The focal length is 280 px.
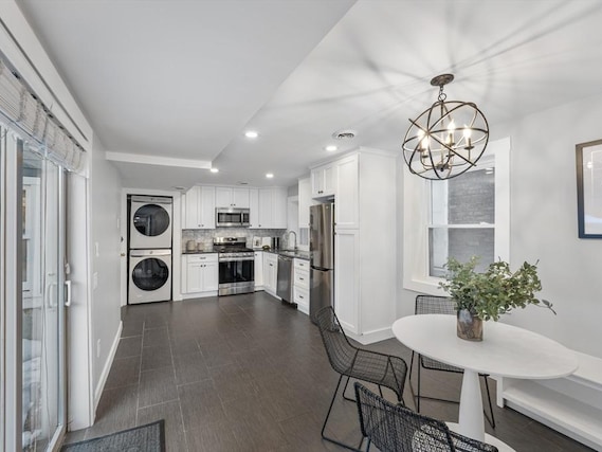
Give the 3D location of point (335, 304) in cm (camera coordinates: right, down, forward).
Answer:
(46, 106, 377)

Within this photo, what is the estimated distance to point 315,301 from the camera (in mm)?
4056

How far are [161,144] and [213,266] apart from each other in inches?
134

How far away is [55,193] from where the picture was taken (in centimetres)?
168

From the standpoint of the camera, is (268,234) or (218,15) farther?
(268,234)

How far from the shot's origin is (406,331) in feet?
5.87

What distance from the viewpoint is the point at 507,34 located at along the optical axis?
1.40m

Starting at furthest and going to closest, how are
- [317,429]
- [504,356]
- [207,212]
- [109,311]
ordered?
[207,212] > [109,311] > [317,429] > [504,356]

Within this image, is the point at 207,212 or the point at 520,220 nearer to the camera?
the point at 520,220

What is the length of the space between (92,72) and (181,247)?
4.47m

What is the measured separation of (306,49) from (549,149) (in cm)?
232

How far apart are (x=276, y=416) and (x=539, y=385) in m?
2.07

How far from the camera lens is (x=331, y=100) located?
2036 millimetres

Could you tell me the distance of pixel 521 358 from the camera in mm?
1473

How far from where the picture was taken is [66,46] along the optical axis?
1107mm

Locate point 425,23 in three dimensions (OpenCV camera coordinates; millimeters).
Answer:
(574, -935, 1308)

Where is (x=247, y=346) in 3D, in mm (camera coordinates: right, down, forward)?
(-648, 1430, 3235)

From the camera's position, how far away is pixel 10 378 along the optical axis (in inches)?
43.3

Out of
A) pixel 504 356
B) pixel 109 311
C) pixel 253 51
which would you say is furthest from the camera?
pixel 109 311

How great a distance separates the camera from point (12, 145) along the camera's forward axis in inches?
44.3

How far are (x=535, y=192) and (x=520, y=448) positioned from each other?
189 cm

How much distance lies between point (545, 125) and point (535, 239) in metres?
0.94

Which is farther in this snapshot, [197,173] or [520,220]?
[197,173]
